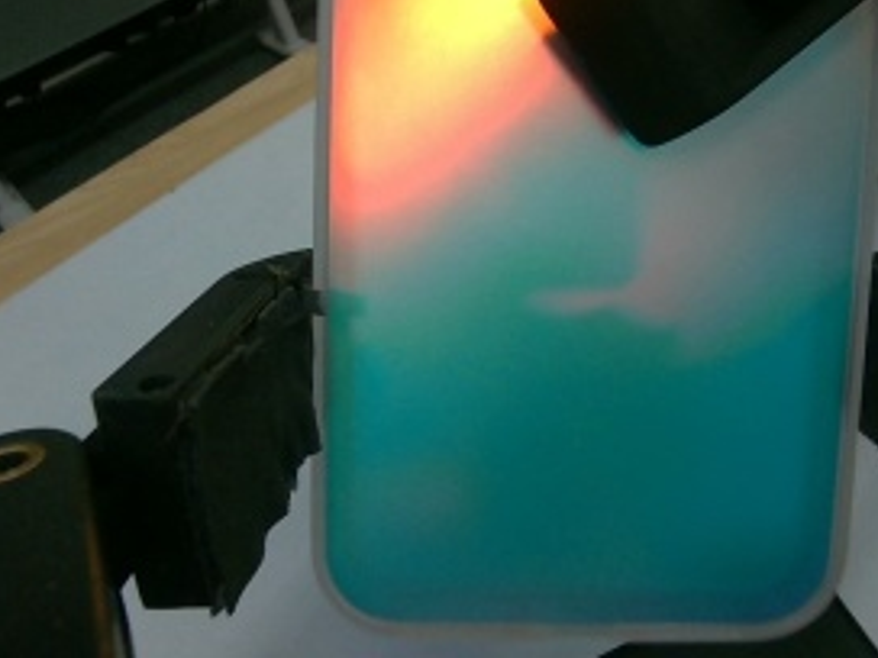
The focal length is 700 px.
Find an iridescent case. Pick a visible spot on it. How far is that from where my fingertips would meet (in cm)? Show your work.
Where the fingertips would meet: pixel (582, 318), depth ≈ 11.4 cm
Iridescent case: pixel (595, 288), depth ≈ 8.7 cm
Forward = object depth - fingertip depth = 8.7 - 11.4 = -2.7 cm
Right of the fingertips ≈ -0.1 cm
Down from the fingertips ≈ -0.5 cm
Distance = √(forward² + right² + down²) = √((-2.7)² + (-0.1)² + (-0.5)²) = 2.7 cm
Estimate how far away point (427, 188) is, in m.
0.087
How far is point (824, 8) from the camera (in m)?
0.072
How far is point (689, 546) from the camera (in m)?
0.091
